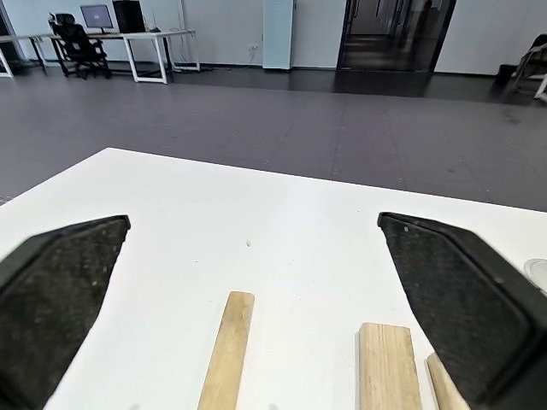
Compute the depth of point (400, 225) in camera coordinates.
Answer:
About 3.3 inches.
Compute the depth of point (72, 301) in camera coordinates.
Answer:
About 2.7 inches.
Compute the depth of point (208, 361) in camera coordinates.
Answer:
About 8.2 inches.
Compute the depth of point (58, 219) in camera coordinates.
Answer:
About 14.1 inches.
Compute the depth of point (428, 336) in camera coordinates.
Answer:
About 2.9 inches.
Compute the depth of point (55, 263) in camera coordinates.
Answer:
About 2.5 inches.
